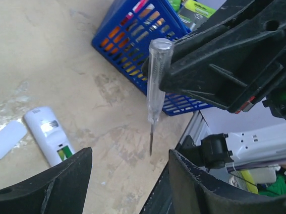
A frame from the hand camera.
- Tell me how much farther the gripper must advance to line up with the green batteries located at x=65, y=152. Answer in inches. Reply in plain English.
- Projected onto the approach axis, the distance from the fingertips to the green batteries located at x=65, y=152 comes to 3.7 inches.
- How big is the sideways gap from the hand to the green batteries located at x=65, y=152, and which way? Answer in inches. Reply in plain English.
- The TCP must translate sideways to align with the green batteries located at x=65, y=152, by 4.4 inches to the left.
